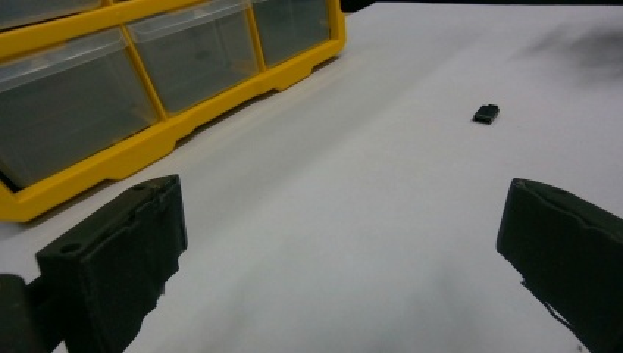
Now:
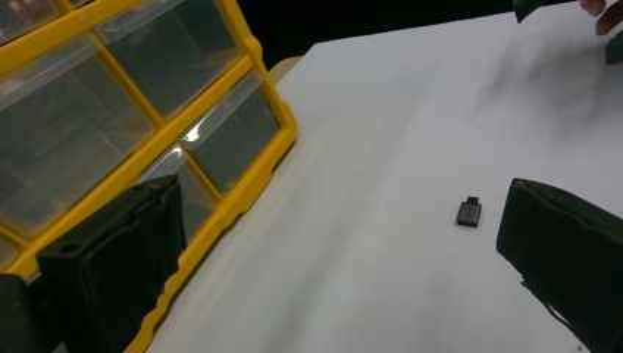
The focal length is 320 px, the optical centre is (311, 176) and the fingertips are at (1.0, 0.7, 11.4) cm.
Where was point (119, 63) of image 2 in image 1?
out of view
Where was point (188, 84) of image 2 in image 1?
out of view
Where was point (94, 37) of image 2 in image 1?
out of view
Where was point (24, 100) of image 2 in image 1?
out of view
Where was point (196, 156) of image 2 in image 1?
[256, 11]
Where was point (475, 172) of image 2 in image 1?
[499, 93]
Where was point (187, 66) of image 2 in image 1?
out of view
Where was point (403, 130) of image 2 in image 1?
[441, 62]
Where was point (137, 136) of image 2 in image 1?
out of view
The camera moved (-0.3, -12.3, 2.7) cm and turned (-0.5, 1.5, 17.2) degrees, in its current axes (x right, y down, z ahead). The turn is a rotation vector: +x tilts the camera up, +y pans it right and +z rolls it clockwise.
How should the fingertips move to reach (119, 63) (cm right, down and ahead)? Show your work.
Same point in image 1: out of view, so can't triangulate
Depth by eye ~ 23.4 cm
Right of the camera ~ -14.2 cm
Down from the camera ~ -8.3 cm
From the fingertips = (right, down, depth) - fingertips = (-14.2, -8.3, 23.4) - (1.0, 0.7, 11.4) = (-15.2, -9.0, 12.0) cm
Between the fingers? no
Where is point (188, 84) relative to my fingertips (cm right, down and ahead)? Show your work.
Same point in image 1: out of view, so can't triangulate
Depth by eye ~ 28.1 cm
Right of the camera = (x - centre x) * depth / focal length = (188 - 311) * 28.1 / 320 = -10.8 cm
Down from the camera = (y - centre y) * depth / focal length = (84 - 176) * 28.1 / 320 = -8.1 cm
From the fingertips = (right, down, depth) - fingertips = (-10.8, -8.1, 28.1) - (1.0, 0.7, 11.4) = (-11.8, -8.8, 16.7) cm
Between the fingers? no
